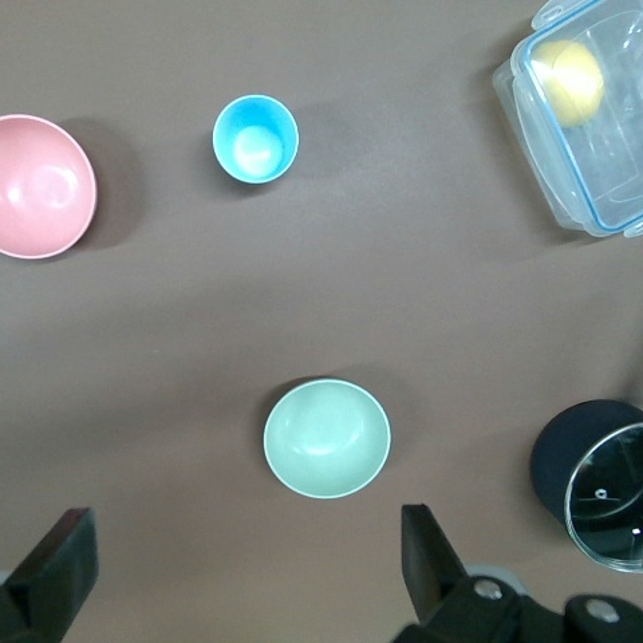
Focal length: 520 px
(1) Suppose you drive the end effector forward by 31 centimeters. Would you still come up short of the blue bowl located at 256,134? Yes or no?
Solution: Yes.
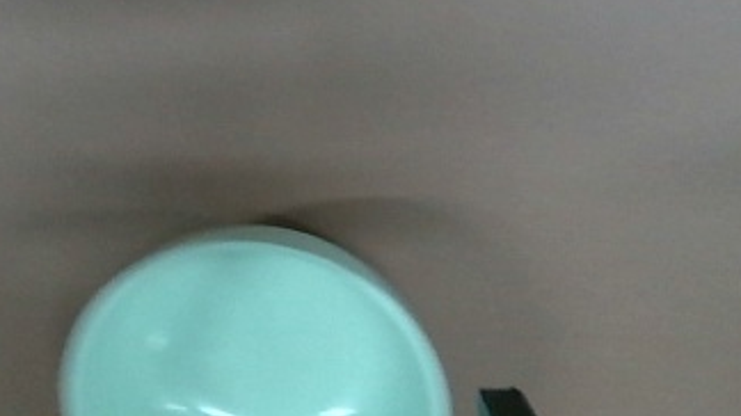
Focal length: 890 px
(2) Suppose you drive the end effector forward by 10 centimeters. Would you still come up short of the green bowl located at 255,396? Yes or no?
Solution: Yes.
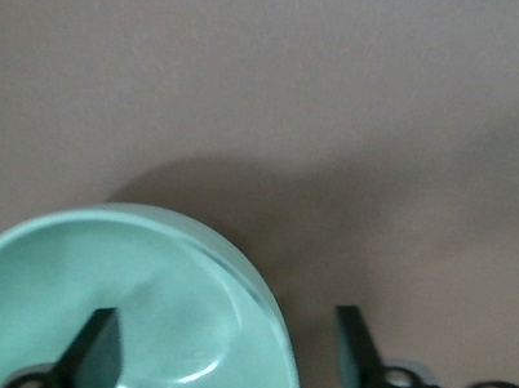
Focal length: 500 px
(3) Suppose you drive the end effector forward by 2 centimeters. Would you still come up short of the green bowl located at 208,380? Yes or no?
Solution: Yes.
